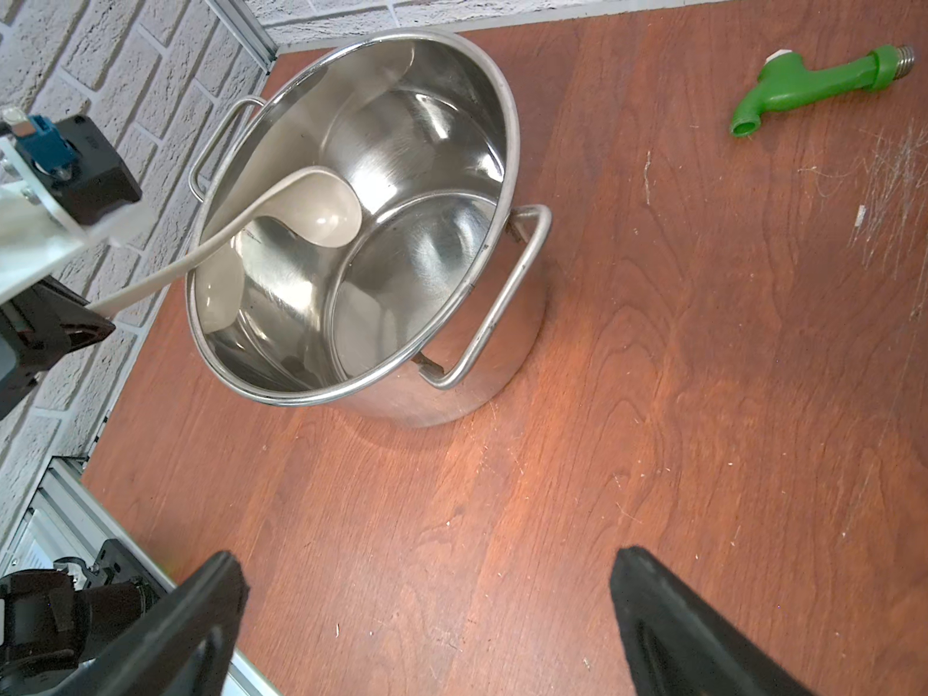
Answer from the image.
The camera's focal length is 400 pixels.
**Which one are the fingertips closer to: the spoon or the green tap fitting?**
spoon

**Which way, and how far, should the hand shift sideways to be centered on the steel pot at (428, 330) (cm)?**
0.4 to the left

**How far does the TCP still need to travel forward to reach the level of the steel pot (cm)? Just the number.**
14.3

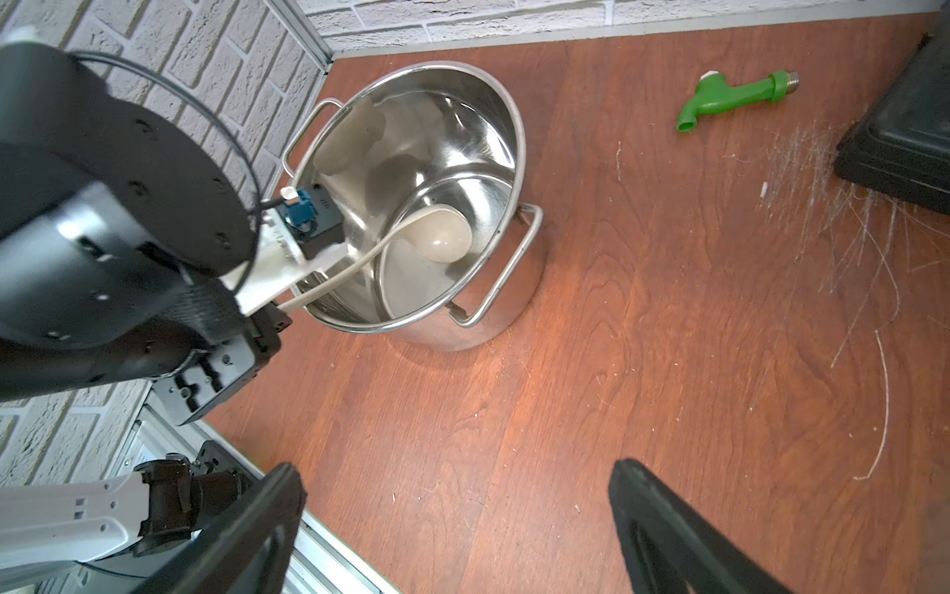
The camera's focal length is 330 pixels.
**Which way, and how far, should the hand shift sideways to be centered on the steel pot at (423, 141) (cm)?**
5.3 to the left

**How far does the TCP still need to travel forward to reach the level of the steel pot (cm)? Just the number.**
42.9

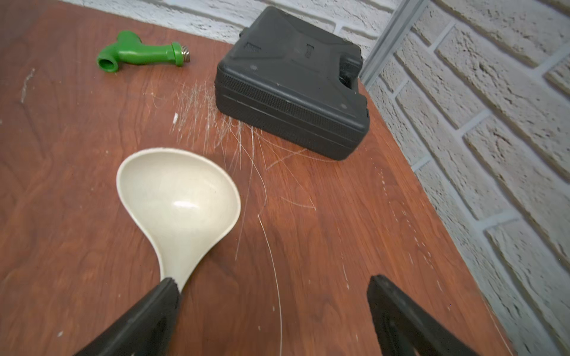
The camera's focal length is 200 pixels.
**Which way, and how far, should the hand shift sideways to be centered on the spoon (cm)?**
8.2 to the left

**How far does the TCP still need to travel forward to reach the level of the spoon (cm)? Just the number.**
7.9

